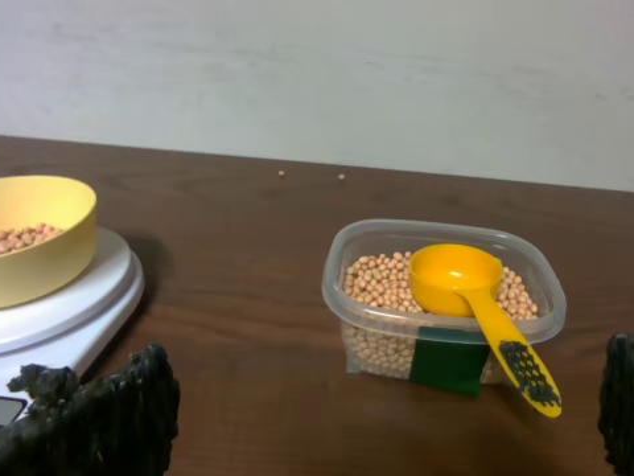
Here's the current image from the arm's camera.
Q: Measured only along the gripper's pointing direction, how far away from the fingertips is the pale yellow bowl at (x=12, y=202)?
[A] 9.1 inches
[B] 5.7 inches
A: [A]
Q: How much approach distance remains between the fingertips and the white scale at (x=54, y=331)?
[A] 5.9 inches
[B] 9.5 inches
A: [A]
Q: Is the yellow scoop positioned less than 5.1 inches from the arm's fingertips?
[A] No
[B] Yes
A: [A]
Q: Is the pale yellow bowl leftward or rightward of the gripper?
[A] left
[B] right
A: [A]
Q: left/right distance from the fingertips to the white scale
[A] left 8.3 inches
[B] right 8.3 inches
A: [A]
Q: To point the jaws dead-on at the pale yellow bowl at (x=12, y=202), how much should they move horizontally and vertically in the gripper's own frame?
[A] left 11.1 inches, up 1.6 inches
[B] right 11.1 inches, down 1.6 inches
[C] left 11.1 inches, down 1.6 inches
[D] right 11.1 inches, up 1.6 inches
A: [C]
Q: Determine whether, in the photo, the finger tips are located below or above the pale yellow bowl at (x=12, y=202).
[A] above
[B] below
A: [B]
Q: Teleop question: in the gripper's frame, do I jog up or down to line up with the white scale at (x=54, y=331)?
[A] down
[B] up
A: [A]
